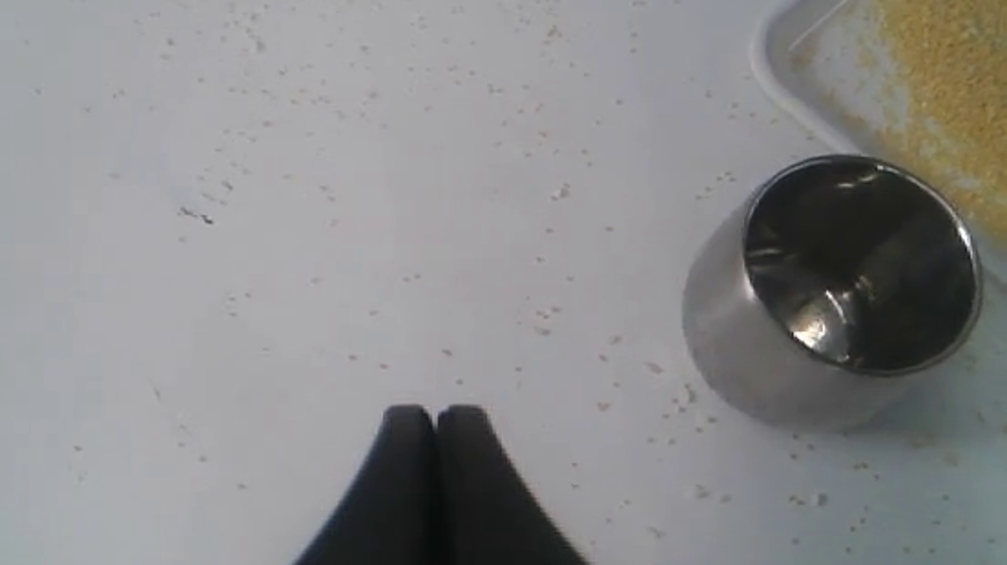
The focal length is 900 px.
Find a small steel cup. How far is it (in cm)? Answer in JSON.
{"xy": [834, 290], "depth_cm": 32.0}
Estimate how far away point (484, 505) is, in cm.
8.9
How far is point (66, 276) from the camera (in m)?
0.349
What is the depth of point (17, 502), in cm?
31.4
